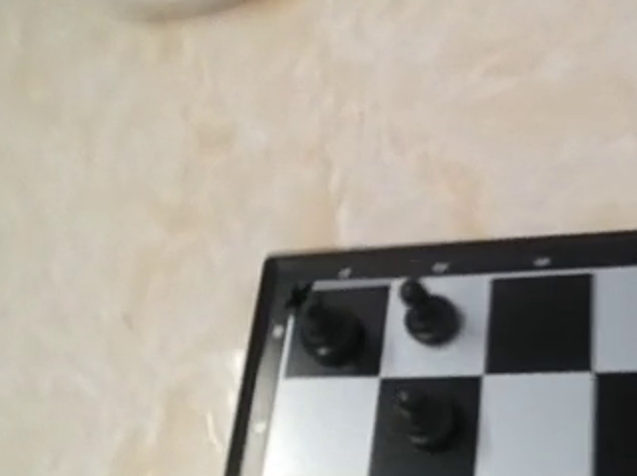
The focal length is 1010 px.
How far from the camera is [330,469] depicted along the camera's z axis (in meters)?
0.29

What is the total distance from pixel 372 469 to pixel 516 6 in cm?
18.7

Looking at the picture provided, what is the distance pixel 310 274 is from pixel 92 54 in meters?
0.19

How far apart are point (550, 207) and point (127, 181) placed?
0.17m

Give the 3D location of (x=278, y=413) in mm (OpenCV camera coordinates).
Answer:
(-12, 53, 302)

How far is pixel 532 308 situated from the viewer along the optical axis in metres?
0.29

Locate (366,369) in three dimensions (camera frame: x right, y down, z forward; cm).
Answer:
(1.4, 3.9, 29.8)

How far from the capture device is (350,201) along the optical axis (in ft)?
1.16

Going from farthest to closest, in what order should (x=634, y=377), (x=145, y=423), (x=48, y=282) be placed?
(x=48, y=282), (x=145, y=423), (x=634, y=377)

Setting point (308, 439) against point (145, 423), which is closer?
point (308, 439)

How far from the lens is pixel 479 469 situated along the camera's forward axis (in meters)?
0.27

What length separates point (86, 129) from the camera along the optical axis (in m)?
0.43

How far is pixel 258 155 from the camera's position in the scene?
382mm

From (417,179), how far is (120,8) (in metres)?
0.19

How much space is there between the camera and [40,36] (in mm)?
478

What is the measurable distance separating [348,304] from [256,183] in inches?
3.19

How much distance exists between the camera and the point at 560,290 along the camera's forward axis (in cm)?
28.7

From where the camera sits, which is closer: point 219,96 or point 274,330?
point 274,330

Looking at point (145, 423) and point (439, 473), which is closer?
point (439, 473)

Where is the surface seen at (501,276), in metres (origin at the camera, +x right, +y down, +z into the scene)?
(0.054, 0.011, 0.297)

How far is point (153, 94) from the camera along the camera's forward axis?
1.390 ft

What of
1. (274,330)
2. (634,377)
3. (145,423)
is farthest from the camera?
(145,423)
